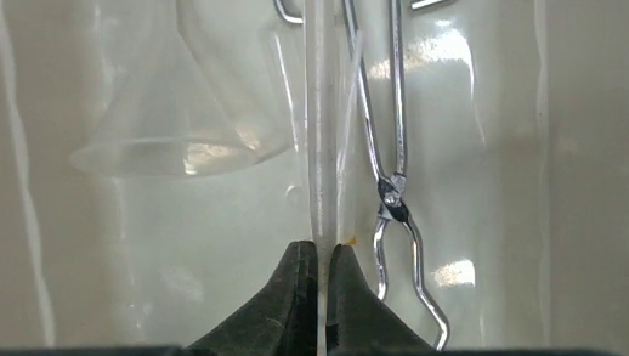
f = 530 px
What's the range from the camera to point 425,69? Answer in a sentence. Along the camera's viewing axis, point 425,69 is 20.7 cm out.
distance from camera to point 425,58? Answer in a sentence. The depth of point 425,58 is 20.6 cm.
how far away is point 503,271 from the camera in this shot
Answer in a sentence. The camera is separated from point 503,271 by 20.9 cm.
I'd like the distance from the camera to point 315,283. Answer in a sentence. The distance from the camera to point 315,283 comes out to 11.1 cm.
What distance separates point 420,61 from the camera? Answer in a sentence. Point 420,61 appears at a camera distance of 20.7 cm.
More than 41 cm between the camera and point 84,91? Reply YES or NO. NO
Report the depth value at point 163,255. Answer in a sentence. The image puts point 163,255 at a depth of 23.2 cm.
